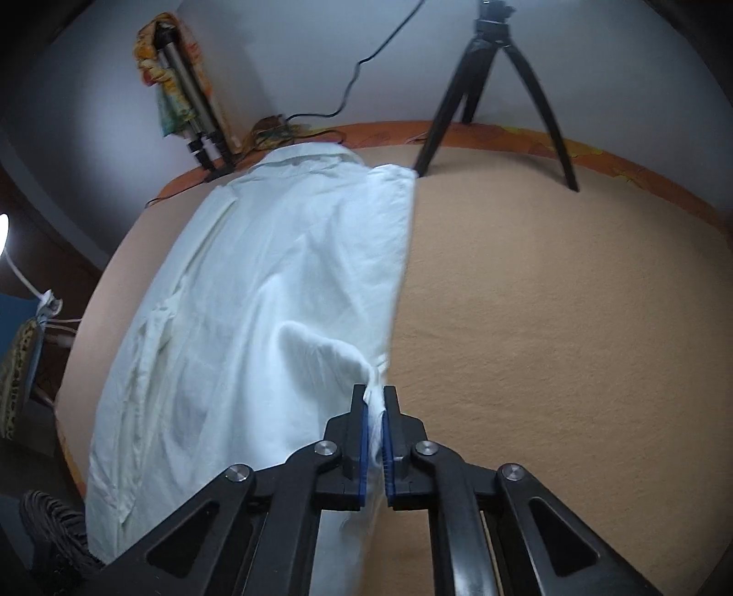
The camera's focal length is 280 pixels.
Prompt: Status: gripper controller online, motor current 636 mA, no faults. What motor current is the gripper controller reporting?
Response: The reported motor current is 636 mA.

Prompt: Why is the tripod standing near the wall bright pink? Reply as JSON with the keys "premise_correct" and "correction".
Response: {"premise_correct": false, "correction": "The tripod standing near the wall is black, not bright pink."}

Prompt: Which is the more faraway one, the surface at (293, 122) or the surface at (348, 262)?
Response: Farther: the surface at (293, 122)

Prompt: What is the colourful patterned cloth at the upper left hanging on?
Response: It is draped over the top of a dark, folded stand that leans by the wall.

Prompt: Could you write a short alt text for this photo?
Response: A black two-jawed gripper pinches the edge of a white garment laid out on a tan surface.

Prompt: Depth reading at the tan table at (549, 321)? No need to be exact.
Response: That's 16 cm.

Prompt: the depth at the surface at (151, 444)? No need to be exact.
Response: That's 17 cm.

